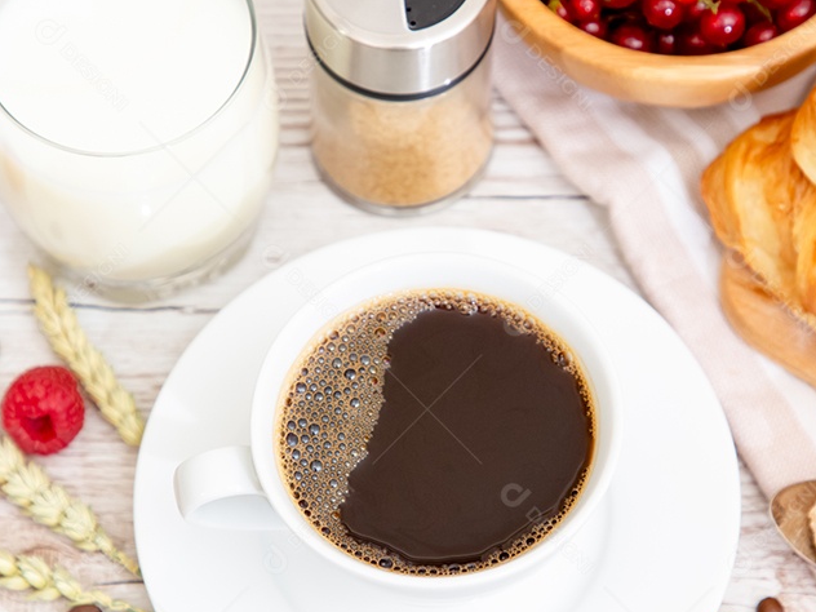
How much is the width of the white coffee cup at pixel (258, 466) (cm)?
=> about 8.1cm
